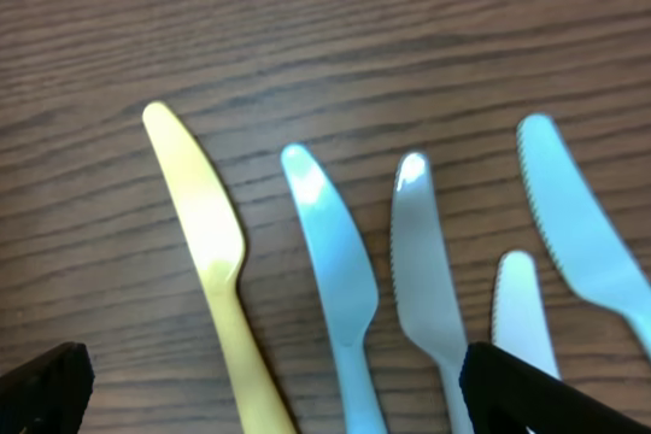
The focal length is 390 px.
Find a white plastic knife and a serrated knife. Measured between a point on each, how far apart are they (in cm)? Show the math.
White plastic knife: at (520, 327), depth ≈ 15.2 cm
Serrated knife: at (349, 291), depth ≈ 15.6 cm
Offset in the image plane ≈ 6.8 cm
Depth offset = 15.6 − 15.2 = 0.4 cm
Total distance = √(offset in the image plane² + depth offset²) = √(6.8² + 0.4²) = 6.8 cm
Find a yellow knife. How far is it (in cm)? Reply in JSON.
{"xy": [200, 200], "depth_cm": 16.1}
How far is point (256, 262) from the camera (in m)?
0.162
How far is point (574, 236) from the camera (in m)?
0.149
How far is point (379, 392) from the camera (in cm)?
16.1
